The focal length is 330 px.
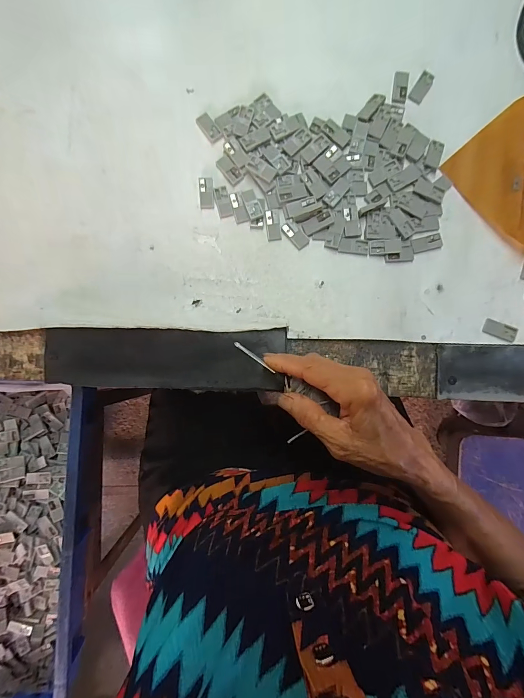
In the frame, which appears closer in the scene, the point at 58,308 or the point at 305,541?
the point at 305,541

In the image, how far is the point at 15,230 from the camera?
0.305 m

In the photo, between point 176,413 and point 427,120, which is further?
point 176,413

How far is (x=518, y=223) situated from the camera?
312mm

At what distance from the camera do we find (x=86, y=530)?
1.469 feet

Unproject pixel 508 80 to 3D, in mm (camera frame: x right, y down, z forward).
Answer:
(241, -263, 322)

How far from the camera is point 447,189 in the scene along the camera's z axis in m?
0.313

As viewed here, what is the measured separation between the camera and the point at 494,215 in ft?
1.025

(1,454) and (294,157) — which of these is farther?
(1,454)

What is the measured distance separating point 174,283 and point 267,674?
11.23 inches

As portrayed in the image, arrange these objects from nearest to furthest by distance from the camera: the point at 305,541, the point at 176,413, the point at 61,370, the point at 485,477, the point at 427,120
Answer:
1. the point at 305,541
2. the point at 61,370
3. the point at 427,120
4. the point at 176,413
5. the point at 485,477

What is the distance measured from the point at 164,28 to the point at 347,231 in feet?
0.891

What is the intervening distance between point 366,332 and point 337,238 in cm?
9.0

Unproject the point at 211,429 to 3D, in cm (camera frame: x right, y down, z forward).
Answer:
(-6.4, 10.1, 41.4)

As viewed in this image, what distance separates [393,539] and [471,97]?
1.344 feet

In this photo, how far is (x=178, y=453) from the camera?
401 millimetres

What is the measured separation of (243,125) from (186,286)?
163mm

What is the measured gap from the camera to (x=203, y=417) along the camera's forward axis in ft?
1.360

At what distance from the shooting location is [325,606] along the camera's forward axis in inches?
8.45

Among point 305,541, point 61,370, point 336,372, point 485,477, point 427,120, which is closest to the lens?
point 336,372

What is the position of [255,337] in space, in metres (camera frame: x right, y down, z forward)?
(-0.006, -0.011, 0.297)

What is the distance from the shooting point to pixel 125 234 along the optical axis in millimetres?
310

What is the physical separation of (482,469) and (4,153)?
1.095 metres
